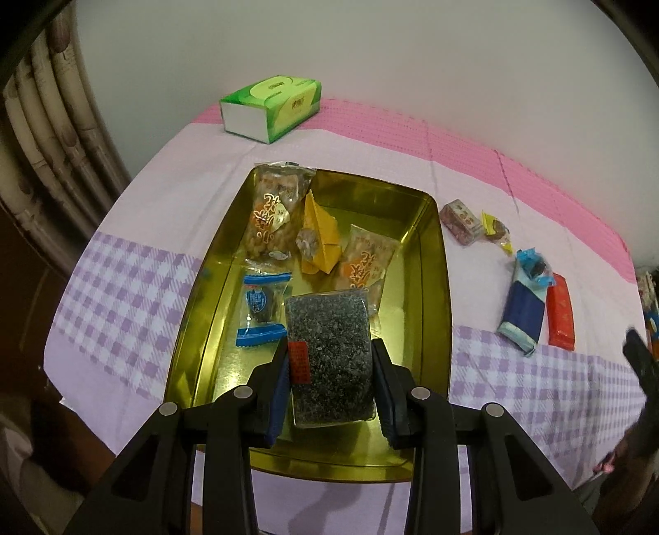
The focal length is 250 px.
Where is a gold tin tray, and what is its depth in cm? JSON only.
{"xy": [433, 288], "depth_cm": 19.6}
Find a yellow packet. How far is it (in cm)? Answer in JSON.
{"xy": [321, 238], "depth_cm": 19.3}
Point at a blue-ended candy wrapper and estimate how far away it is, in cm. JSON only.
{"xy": [261, 304], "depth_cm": 18.2}
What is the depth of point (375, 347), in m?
0.105
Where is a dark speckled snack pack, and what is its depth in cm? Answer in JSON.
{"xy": [329, 353], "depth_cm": 10.1}
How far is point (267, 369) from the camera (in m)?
0.089
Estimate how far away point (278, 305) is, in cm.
19.3
